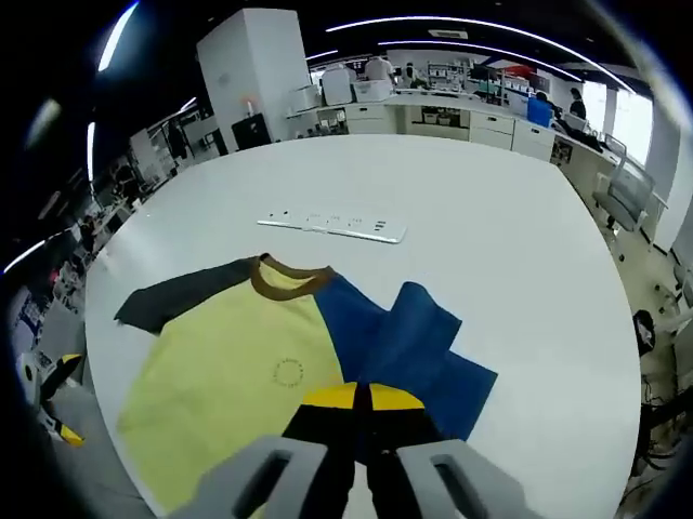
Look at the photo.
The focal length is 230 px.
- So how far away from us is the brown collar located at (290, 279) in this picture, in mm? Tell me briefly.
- 308 millimeters, roughly.
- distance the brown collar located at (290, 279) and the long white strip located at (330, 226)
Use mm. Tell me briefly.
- Around 127 millimeters.
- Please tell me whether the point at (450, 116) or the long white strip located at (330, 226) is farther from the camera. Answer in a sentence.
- The farther one is the point at (450, 116).
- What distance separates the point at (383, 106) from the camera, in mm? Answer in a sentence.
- That's 1620 millimeters.
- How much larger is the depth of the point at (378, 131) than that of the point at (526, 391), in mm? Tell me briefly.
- Just about 1666 millimeters.
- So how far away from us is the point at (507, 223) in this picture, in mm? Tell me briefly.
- Approximately 337 millimeters.
